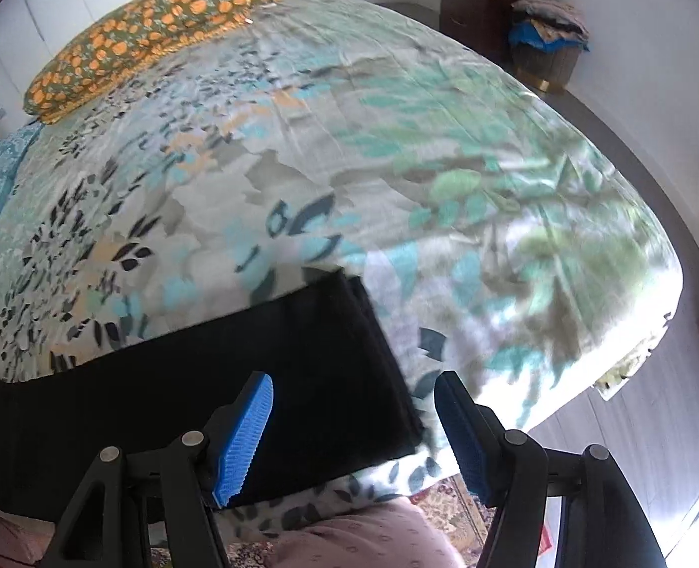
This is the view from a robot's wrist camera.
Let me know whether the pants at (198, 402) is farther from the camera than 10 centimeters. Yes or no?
Yes.

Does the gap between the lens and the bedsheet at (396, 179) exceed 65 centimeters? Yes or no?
No.

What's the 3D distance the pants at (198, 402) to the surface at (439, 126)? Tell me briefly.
Close to 37.8 centimeters.

